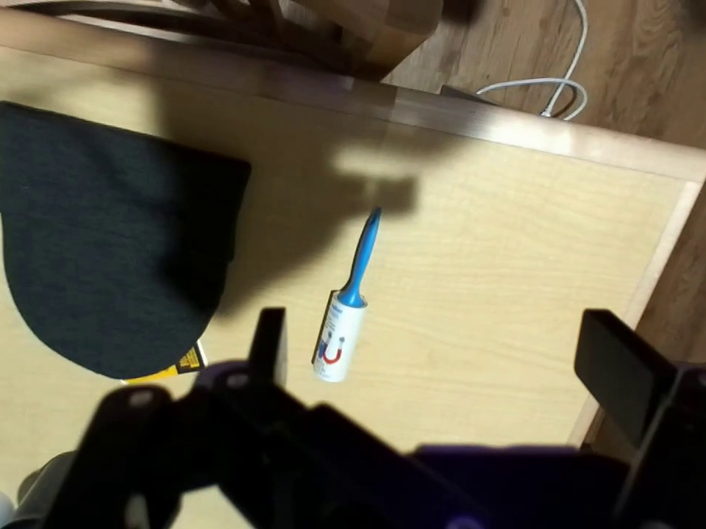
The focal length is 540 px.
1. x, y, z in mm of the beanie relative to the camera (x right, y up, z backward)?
(-179, 21, -447)
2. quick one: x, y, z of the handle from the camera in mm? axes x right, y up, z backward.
(29, 8, -472)
